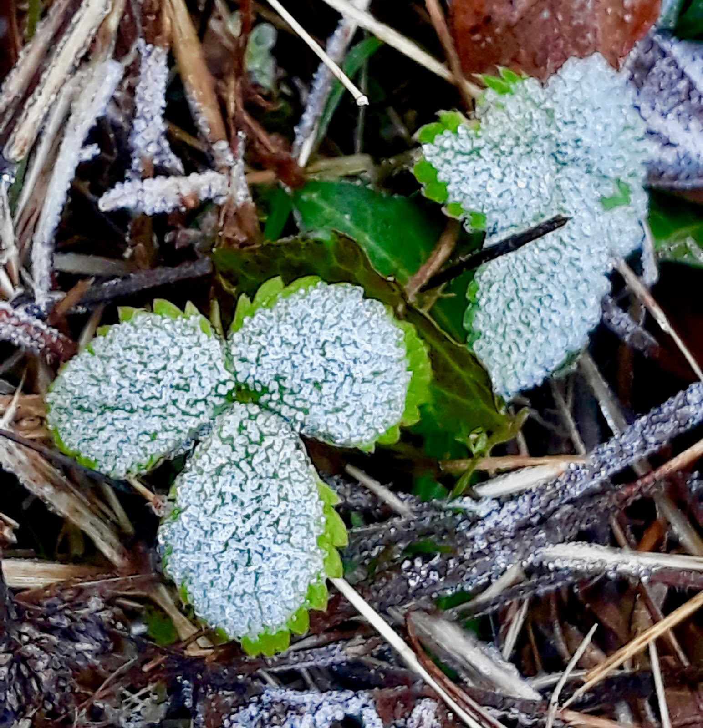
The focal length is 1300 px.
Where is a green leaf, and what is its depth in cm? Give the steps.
Position in the image: (353, 266)
Opposite edges: (216, 249), (511, 419)
Size in pixels = √((511 − 216)² + (419 − 249)²) = 340 px
Real size ≈ 4.1 cm
Depth = focal length × real size / size in pixels = 1300 × 4.1 / 340 = 15.7 cm
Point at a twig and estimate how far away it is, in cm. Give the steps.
Position in the image: (495, 249)
Opposite edges: (425, 286), (568, 218)
Size in pixels = √((568 − 425)² + (286 − 218)²) = 158 px
Real size ≈ 1.9 cm
Depth = focal length × real size / size in pixels = 1300 × 1.9 / 158 = 15.6 cm
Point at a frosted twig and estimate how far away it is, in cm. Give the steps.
Position in the image: (67, 169)
Opposite edges: (38, 305), (104, 63)
Size in pixels = √((104 − 38)² + (305 − 63)²) = 251 px
Real size ≈ 3.1 cm
Depth = focal length × real size / size in pixels = 1300 × 3.1 / 251 = 16.1 cm
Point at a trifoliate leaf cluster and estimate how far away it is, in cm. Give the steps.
Position in the image: (252, 447)
Opposite edges: (196, 613), (293, 284)
Size in pixels = √((293 − 196)² + (613 − 284)²) = 343 px
Real size ≈ 4.0 cm
Depth = focal length × real size / size in pixels = 1300 × 4.0 / 343 = 15.2 cm
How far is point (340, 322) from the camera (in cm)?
14.9
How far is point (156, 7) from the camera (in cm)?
16.0
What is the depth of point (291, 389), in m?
0.151
